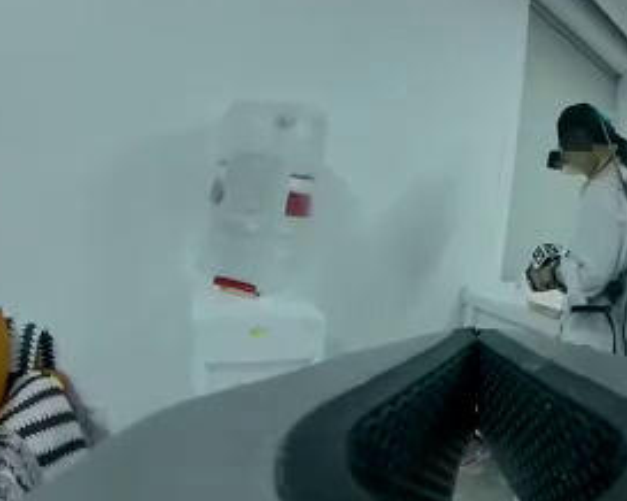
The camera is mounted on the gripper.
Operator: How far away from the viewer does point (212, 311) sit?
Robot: 80.7 cm
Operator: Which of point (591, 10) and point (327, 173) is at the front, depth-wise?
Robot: point (327, 173)
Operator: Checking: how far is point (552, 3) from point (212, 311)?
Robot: 229.8 cm
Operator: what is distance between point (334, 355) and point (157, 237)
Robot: 65.9 cm
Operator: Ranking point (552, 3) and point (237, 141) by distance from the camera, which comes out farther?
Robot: point (552, 3)
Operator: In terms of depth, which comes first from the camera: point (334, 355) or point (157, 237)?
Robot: point (157, 237)
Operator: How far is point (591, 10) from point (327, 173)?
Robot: 220.7 cm
